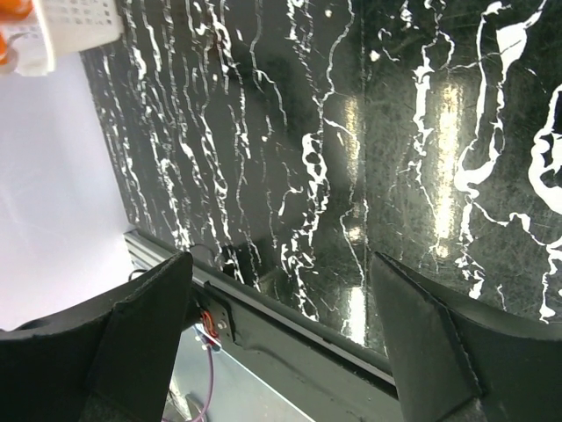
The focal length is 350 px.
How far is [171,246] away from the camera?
0.606m

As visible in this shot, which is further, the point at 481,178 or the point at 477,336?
the point at 481,178

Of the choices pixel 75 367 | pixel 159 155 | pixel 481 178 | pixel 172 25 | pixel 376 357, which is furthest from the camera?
pixel 159 155

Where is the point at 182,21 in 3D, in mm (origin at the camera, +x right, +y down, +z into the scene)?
(-110, -208, 367)

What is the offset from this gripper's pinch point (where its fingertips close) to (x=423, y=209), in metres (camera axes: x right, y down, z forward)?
(0.100, -0.023, 0.092)

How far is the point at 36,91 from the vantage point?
1.987 ft

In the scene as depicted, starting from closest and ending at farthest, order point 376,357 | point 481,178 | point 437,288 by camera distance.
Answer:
point 437,288 < point 481,178 < point 376,357

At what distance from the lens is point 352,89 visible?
249mm

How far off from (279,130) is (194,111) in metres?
0.144

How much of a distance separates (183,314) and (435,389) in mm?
94

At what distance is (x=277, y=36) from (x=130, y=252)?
2.190ft

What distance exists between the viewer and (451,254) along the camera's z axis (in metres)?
0.237

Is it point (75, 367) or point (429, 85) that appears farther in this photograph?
point (429, 85)

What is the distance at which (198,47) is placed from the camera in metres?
0.360

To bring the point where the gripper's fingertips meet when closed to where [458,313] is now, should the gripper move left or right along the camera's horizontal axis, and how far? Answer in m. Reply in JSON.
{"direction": "right", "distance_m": 0.043}

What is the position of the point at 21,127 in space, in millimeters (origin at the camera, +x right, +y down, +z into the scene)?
(-467, -154, 603)

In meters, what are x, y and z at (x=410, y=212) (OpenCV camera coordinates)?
(0.091, -0.002, 0.249)

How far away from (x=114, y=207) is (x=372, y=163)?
66.2cm

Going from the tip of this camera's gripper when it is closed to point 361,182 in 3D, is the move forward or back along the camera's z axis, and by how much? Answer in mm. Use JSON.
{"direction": "forward", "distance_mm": 122}

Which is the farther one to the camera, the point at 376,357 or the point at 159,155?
the point at 159,155

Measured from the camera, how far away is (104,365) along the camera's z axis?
7.7 cm

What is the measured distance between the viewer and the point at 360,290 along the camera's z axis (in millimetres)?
311

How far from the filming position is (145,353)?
9.8cm

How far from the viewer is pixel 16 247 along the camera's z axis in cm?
64.3

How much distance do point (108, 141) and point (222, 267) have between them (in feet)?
1.204

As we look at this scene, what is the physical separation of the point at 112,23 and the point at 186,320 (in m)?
0.439

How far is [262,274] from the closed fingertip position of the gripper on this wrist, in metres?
0.276
